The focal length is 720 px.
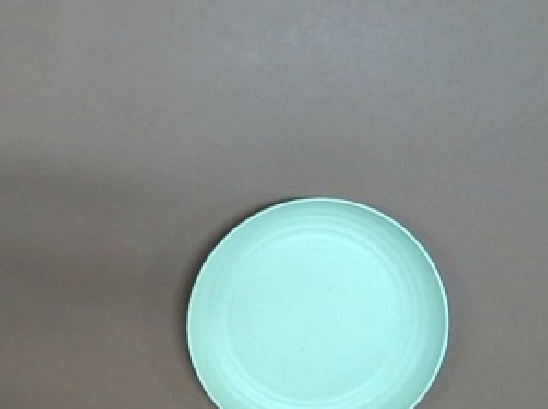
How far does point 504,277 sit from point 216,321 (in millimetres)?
258

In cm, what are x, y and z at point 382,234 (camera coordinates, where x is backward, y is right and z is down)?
(-63.4, 9.1, 2.5)

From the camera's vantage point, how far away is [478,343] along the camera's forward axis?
672 millimetres

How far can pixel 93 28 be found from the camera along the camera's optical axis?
59.4 centimetres

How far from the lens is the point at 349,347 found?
0.652 meters

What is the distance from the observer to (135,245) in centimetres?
62.7

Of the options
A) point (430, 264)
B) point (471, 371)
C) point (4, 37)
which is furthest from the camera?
point (471, 371)

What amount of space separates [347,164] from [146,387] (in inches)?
10.63

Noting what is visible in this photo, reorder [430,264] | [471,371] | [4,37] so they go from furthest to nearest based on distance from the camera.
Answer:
[471,371] → [430,264] → [4,37]

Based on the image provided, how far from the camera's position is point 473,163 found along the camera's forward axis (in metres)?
0.646

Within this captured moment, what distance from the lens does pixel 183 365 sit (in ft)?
2.126

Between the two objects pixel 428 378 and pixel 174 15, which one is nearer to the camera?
pixel 174 15

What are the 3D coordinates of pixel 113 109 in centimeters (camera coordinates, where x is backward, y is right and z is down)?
(-60.6, -14.0, -8.3)

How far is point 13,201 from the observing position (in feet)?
1.999

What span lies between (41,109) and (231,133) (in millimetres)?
167

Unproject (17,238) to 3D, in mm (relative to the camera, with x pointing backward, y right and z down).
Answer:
(-615, -228, 31)

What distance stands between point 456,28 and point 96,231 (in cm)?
35.7

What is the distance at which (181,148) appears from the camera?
2.026 feet

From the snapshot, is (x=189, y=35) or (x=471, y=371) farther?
(x=471, y=371)

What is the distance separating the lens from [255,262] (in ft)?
2.069

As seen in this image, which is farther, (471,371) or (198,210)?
(471,371)

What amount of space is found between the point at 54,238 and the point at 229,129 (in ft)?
0.600

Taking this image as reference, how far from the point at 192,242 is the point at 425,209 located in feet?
0.675
